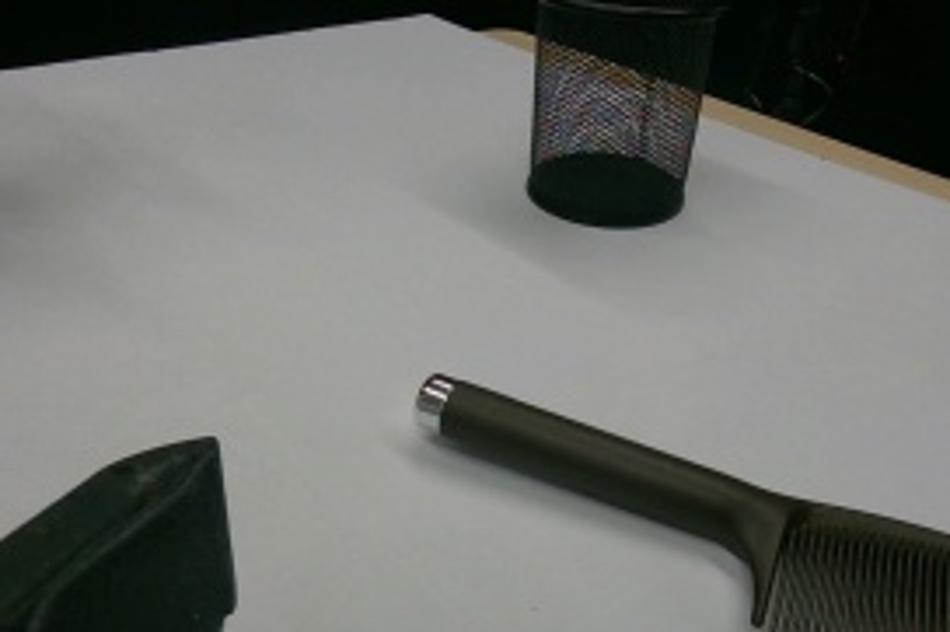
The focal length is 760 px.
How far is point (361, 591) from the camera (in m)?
0.201
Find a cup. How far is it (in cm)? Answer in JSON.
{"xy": [623, 50], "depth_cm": 32.1}
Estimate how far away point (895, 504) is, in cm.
23.8
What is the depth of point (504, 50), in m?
0.602
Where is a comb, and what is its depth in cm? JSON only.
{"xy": [857, 570], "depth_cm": 19.9}
